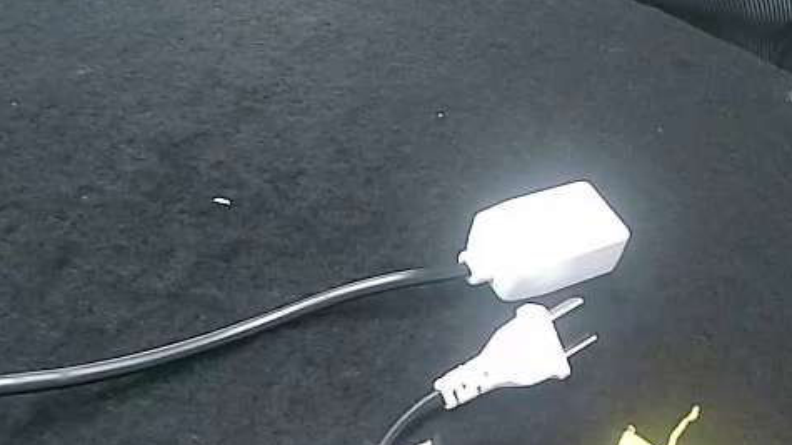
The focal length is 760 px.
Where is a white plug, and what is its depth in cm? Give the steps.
Location: (547, 240)
Edges: (468, 266), (617, 217)
Apparent size = sqrt((617 - 468)^2 + (266 - 217)^2) = 157 px
Actual size: about 5.3 cm
Depth = focal length * actual size / apparent size = 760 * 5.3 / 157 = 25.7 cm
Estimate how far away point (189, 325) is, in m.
0.206
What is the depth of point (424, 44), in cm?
31.0
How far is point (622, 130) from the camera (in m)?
0.312
